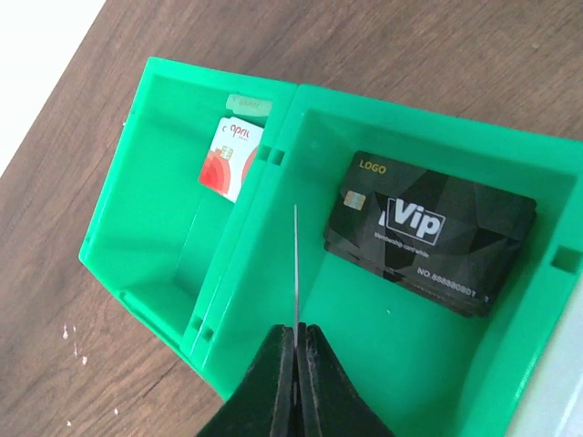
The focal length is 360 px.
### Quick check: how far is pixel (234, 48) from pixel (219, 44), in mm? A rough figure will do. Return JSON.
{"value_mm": 20}

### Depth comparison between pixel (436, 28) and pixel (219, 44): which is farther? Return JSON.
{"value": "pixel (219, 44)"}

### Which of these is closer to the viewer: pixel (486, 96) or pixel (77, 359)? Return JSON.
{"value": "pixel (486, 96)"}

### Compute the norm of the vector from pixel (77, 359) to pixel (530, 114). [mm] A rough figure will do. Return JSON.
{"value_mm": 424}

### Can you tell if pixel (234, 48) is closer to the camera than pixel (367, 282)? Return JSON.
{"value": false}

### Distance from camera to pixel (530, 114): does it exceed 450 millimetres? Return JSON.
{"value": false}

